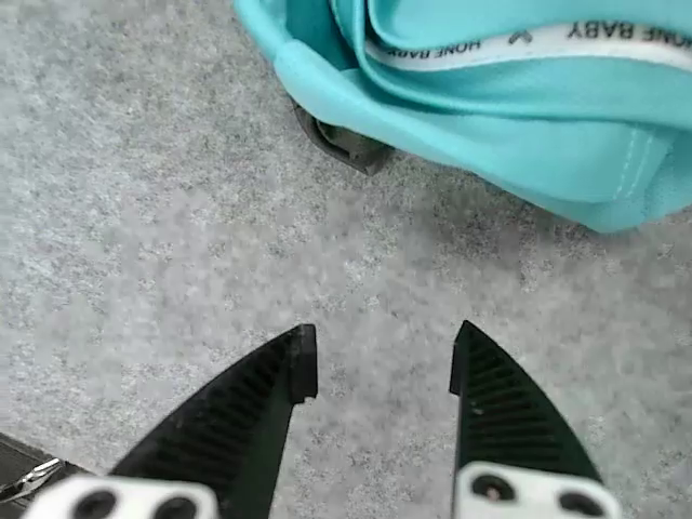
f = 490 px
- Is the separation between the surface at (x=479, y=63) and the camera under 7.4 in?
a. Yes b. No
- a
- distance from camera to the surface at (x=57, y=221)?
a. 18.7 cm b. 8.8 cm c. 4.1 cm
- a
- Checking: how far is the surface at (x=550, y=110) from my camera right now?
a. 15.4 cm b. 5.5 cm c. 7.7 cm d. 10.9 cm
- d
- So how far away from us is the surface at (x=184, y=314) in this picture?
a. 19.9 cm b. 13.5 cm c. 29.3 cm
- a
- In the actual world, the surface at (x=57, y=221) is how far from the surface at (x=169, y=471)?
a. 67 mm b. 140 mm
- b
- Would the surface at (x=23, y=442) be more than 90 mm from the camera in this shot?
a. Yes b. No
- a
